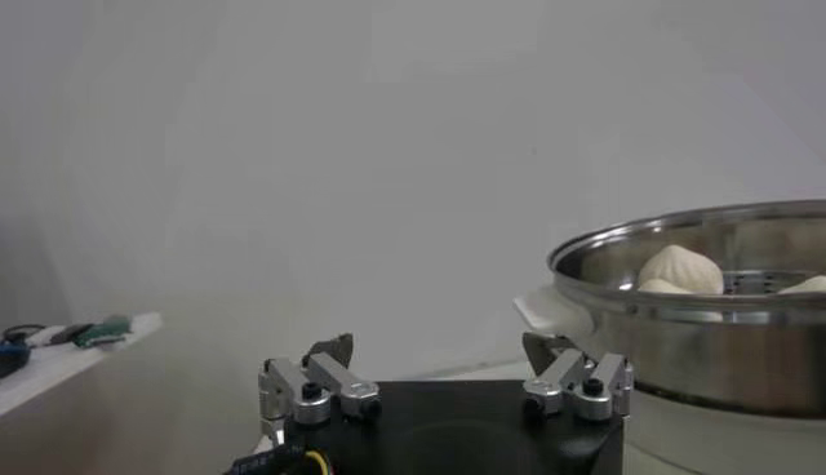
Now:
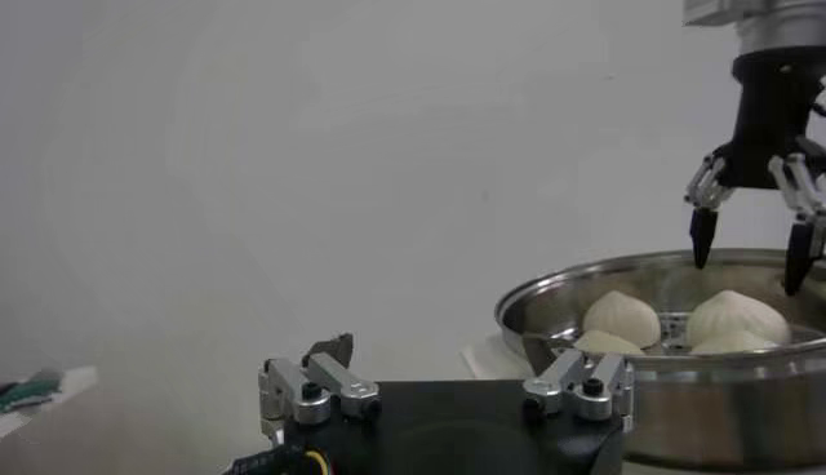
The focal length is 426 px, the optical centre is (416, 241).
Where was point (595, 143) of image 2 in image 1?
[657, 94]
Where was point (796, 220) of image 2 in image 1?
out of view
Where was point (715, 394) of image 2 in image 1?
[795, 336]
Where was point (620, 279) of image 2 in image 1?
[682, 234]
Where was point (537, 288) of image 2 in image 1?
[592, 242]
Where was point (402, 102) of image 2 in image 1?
[452, 52]
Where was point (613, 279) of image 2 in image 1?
[675, 234]
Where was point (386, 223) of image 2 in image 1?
[434, 178]
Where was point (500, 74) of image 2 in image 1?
[556, 20]
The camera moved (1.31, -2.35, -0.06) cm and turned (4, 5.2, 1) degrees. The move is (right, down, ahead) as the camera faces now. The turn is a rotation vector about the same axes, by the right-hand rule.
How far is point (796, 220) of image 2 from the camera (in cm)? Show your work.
Match in image 1: out of view, so can't triangulate
Estimated depth ≈ 33.2 cm
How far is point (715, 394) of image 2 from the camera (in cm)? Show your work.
Match in image 1: (795, 336)
Lens distortion: small
Without the rotation = (795, 336) rotated by (-4, -5.2, -1) degrees = (738, 354)
Disparity in y = 354 - 394 = -40 px
Pixels from centre = 354 - 241 = 113 px
Depth = (focal length · move down - pixels from centre · move ahead) / disparity = (426 · (-2.35) - 113 · (-0.06)) / (-40) = (-1001.1 - (-6.78)) / (-40) = -994.32 / (-40) = 24.9 cm
